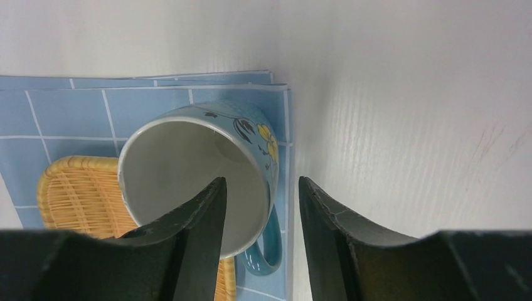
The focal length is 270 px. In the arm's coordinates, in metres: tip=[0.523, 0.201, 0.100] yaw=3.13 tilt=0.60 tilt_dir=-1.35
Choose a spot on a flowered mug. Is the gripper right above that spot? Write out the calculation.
Flowered mug: at (209, 140)
Where the gripper would land: (278, 141)
Offset right in the image ≈ -0.053 m
Offset up in the image ≈ 0.004 m
Image right, in the arm's axes = (cos(yaw), sin(yaw)) = (cos(3.13), sin(3.13)) = (-1.000, 0.012)
Image up, in the arm's axes = (-sin(yaw), cos(yaw)) = (-0.012, -1.000)
Move = offset right × image right + offset up × image up = -0.053 × (-1.000, 0.012) + 0.004 × (-0.012, -1.000) = (0.053, -0.005) m
Target = tip + move = (0.523, 0.201) + (0.053, -0.005) = (0.576, 0.196) m
Distance to move = √(0.053² + (-0.005)²) = 0.053 m
Lined up (within 0.02 m)? 0.053 ≥ 0.02, so no
